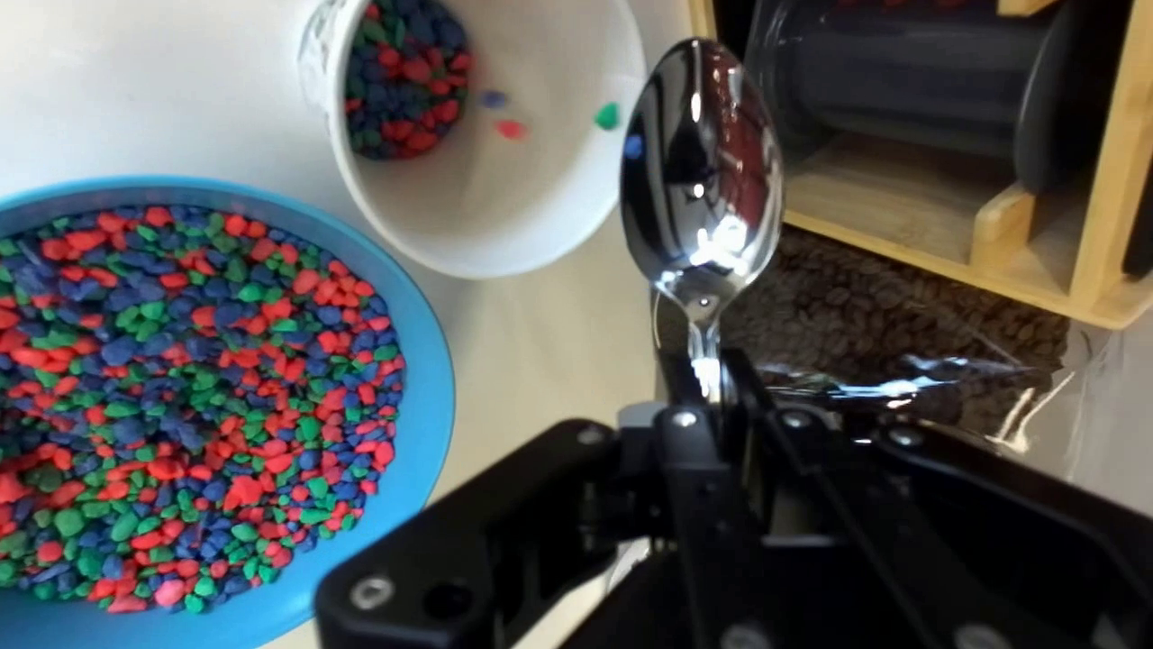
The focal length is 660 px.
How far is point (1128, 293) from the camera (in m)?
0.225
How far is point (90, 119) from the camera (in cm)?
20.6
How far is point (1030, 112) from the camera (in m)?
0.222
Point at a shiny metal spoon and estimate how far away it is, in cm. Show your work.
Location: (703, 174)
Edges: (623, 221), (781, 221)
Size in the image = 781 - 623 = 158 px
Actual size: about 4.0 cm
Distance = focal length * actual size / size in the image = 660 * 4.0 / 158 = 16.7 cm
